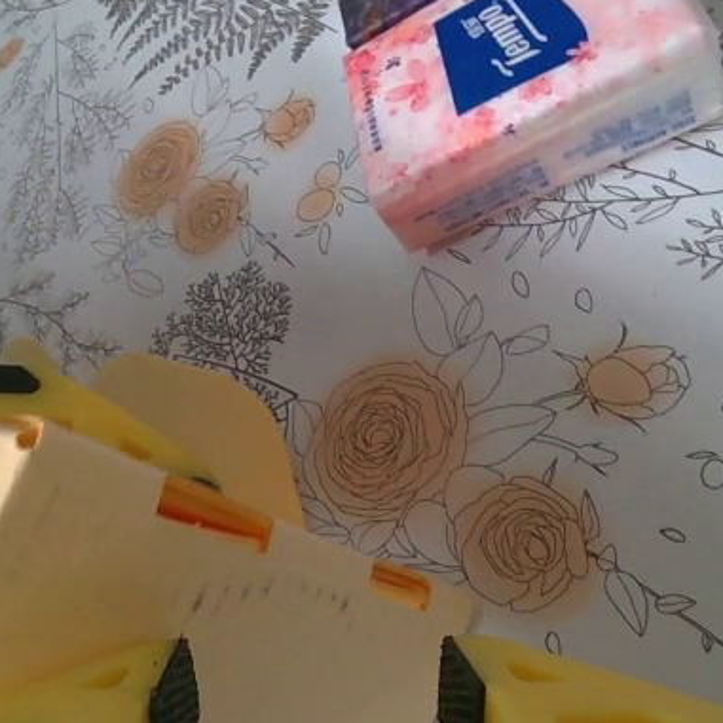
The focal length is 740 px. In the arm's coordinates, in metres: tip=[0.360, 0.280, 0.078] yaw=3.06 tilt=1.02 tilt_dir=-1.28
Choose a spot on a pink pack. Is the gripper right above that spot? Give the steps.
Pink pack: at (530, 78)
Going straight down, the gripper lands at: (486, 704)
Offset right in the picture ≈ 0.037 m
Offset up in the picture ≈ 0.115 m
Picture right, in the arm's axes = (cos(yaw), sin(yaw)) = (cos(3.06), sin(3.06)) = (-0.997, 0.082)
Picture up, in the arm's axes = (-sin(yaw), cos(yaw)) = (-0.082, -0.997)
Move = offset right · picture right + offset up · picture up = 0.037 · (-0.997, 0.082) + 0.115 · (-0.082, -0.997) = (-0.046, -0.112) m
New position = tip + move = (0.360, 0.280) + (-0.046, -0.112) = (0.314, 0.168) m
Length of the move = √((-0.046)² + (-0.112)²) = 0.121 m
Lined up (within 0.02 m)? 0.121 ≥ 0.02, so no
